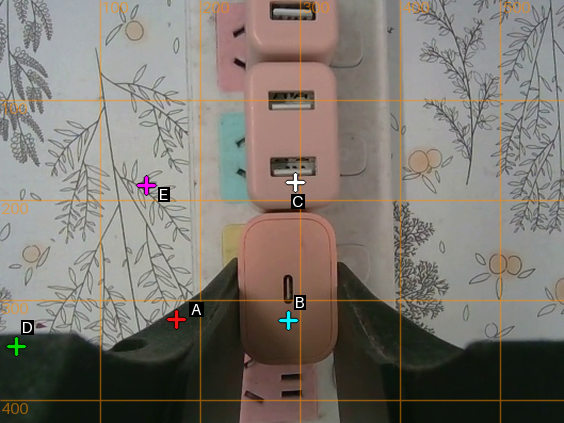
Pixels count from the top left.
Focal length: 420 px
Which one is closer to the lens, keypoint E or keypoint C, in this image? keypoint C
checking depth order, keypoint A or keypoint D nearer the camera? keypoint D
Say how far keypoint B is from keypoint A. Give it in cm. approx. 3.5 centimetres
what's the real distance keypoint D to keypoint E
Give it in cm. approx. 15.8 centimetres
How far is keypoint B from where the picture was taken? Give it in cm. approx. 11.6 centimetres
